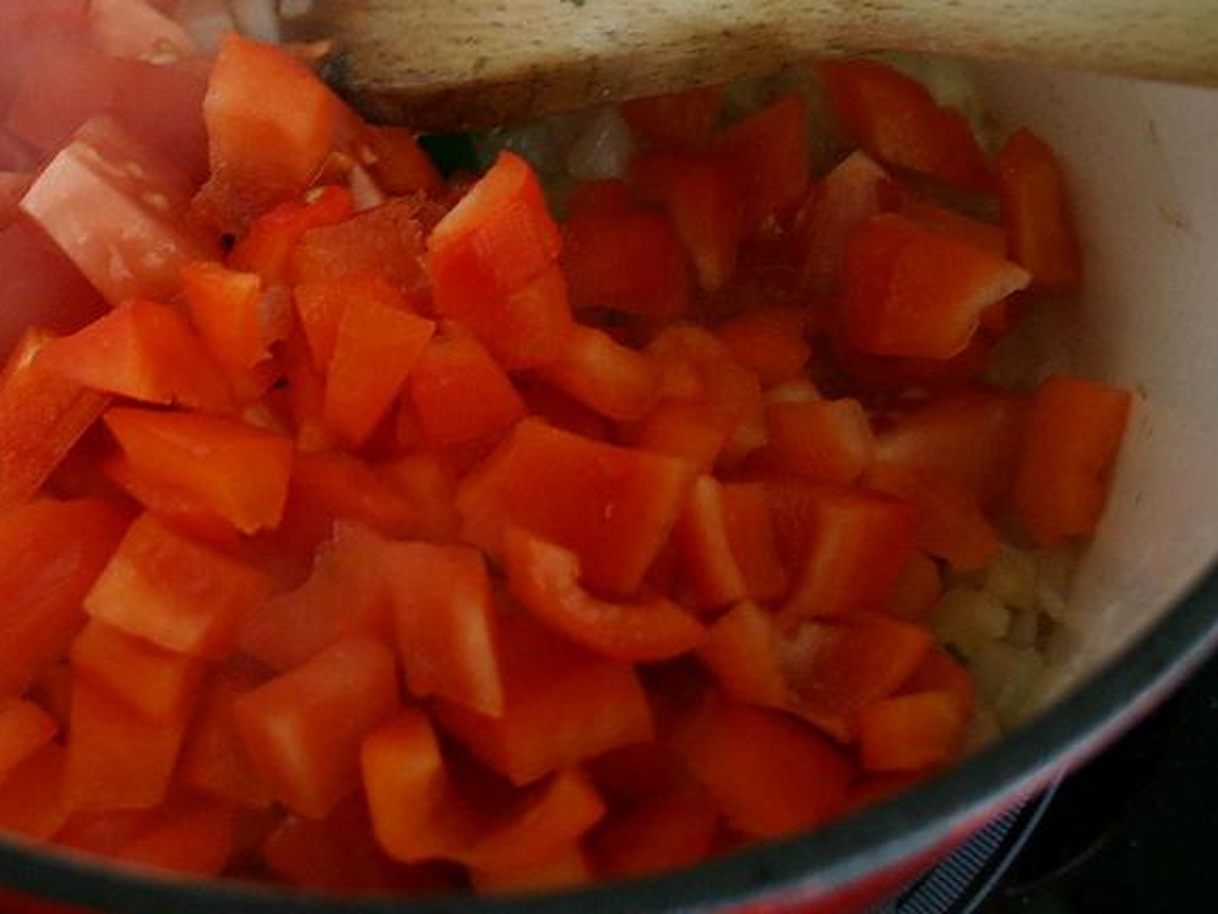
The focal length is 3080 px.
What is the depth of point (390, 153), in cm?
42.2
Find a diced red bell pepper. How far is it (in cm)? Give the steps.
Position in the image: (576, 498)
Endpoints: (464, 481), (679, 510)
Size in pixels = √((679 - 464)² + (510 - 481)²) = 217 px
Actual size ≈ 2.6 cm
Distance = focal length · actual size / size in pixels = 3080 · 2.6 / 217 = 36.9 cm
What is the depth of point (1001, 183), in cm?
42.0
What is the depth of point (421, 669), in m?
0.358
